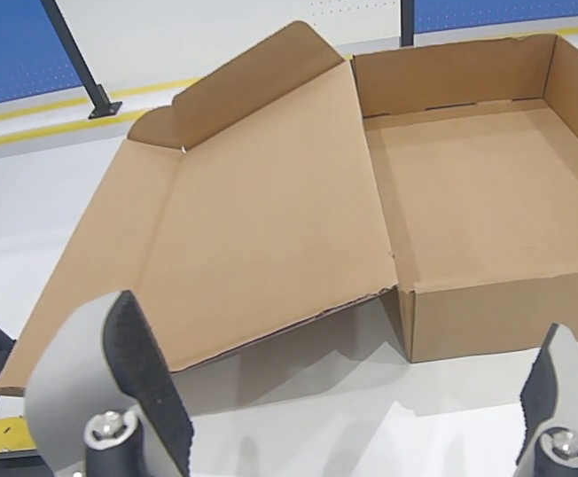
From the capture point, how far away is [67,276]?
1.041 ft

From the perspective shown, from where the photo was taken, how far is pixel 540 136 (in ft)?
1.344

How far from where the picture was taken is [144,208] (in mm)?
393

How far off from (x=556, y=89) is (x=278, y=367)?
40.0 cm

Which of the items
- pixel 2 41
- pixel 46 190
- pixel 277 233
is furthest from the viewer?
pixel 2 41

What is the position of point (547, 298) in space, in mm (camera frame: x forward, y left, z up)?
(208, -133, -30)

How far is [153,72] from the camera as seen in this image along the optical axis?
1.826m

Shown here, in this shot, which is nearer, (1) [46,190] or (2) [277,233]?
(2) [277,233]

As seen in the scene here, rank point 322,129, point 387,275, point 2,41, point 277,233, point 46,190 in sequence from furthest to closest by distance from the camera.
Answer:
point 2,41 > point 46,190 > point 322,129 > point 277,233 > point 387,275

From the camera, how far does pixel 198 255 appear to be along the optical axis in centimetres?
31.1

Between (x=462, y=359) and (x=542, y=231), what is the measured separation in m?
0.142

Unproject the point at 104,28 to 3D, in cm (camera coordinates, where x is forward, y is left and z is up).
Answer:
(171.3, 68.9, 77.6)

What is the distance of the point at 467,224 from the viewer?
1.108 ft

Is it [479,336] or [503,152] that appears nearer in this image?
[479,336]

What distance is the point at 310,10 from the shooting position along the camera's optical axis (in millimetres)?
1747

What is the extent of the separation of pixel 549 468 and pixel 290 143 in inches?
12.58

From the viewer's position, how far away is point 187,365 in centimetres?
21.3

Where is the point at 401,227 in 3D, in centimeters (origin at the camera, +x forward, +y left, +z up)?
(34.8, -9.1, 0.9)

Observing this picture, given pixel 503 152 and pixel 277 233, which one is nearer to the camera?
pixel 277 233

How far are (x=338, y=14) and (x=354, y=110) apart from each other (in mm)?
1618

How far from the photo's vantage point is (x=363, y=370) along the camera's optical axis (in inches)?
9.81

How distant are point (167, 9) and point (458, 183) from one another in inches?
64.92

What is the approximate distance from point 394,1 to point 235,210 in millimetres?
1739
